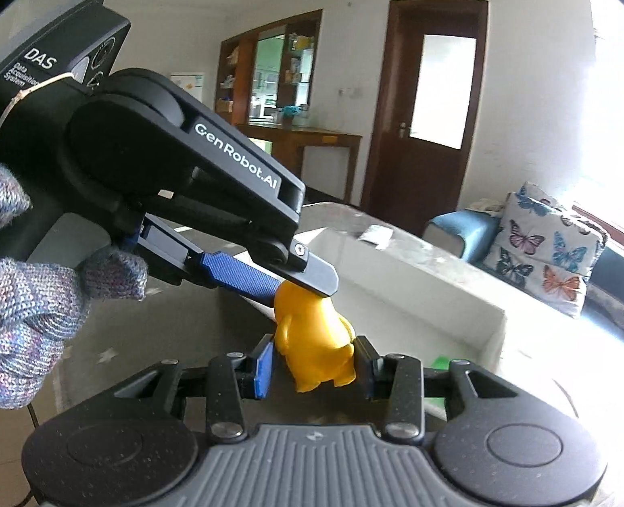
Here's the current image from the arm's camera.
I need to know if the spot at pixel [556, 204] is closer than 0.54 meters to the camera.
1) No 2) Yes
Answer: 1) No
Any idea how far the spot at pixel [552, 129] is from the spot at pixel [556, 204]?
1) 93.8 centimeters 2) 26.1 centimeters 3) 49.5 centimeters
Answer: 3) 49.5 centimeters
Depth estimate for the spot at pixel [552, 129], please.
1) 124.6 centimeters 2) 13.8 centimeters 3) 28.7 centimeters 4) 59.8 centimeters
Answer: 1) 124.6 centimeters
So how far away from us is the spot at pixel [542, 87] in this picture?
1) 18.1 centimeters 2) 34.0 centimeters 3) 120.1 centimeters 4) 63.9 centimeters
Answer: 3) 120.1 centimeters
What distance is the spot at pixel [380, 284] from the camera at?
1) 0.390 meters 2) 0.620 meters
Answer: 1) 0.390 meters
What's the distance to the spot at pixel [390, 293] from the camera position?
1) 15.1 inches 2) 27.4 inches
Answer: 1) 15.1 inches
